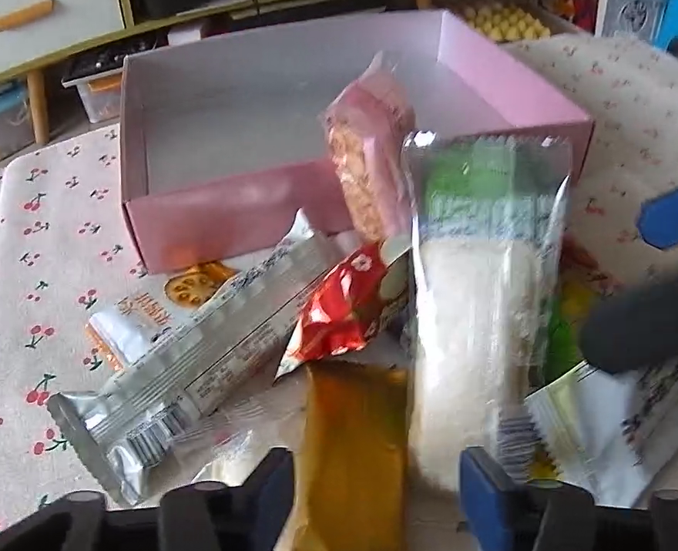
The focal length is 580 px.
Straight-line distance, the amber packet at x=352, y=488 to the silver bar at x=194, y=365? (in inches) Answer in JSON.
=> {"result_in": 2.9}
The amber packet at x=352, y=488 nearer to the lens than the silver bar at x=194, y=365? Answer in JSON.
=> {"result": true}
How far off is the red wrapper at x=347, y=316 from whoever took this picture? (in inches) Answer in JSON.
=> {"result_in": 7.2}
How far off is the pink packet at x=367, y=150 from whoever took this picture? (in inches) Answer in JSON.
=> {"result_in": 8.6}
